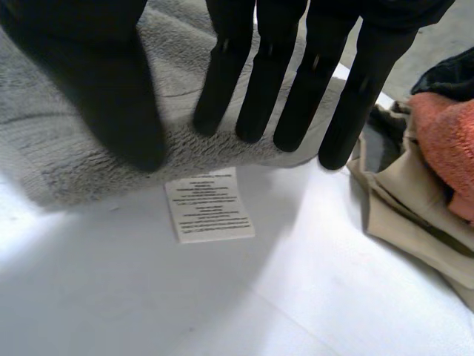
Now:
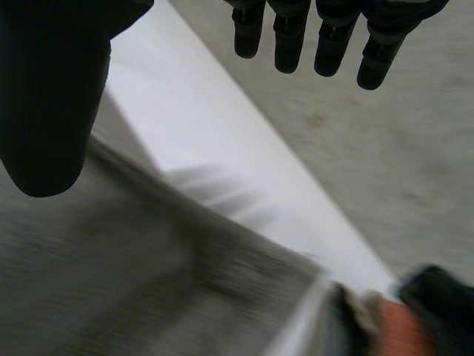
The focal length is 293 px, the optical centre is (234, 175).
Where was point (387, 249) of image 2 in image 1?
[397, 86]
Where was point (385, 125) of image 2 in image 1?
out of view
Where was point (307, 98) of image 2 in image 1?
out of view
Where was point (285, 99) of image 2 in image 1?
out of view
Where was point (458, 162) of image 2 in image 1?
out of view
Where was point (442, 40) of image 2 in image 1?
out of view
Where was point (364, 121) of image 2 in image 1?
out of view
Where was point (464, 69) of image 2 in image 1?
out of view
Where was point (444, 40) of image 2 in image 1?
out of view
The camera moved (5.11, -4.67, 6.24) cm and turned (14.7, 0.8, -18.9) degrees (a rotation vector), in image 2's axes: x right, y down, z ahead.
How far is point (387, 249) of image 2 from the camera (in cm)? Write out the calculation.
Same point in image 1: (397, 86)
Lens distortion: small
Without the rotation = (397, 86) rotated by (-14.7, -0.8, 18.9) degrees = (396, 217)
Parallax in y = 217 − 249 = -32 px
Pixels from centre = 217 − 175 = 42 px
Depth = (focal length × move down − pixels from centre × move ahead) ÷ parallax = (293 × (-4.67) − 42 × 6.24) ÷ (-32) = (-1368.31 − 262.08) ÷ (-32) = -1630.39 ÷ (-32) = 50.9 cm
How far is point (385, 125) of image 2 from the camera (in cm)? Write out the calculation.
Same point in image 1: out of view, so can't triangulate
Depth ≈ 48.3 cm
